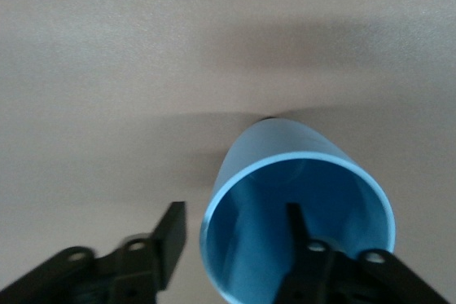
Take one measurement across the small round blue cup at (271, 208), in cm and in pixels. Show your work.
Physical size: about 6.4 cm
Endpoints: (200, 240), (362, 170)
Apparent size = sqrt((362 - 200)^2 + (240 - 170)^2) = 176 px
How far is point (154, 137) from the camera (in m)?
0.22
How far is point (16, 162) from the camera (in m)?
0.21
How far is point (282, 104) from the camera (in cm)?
21.5
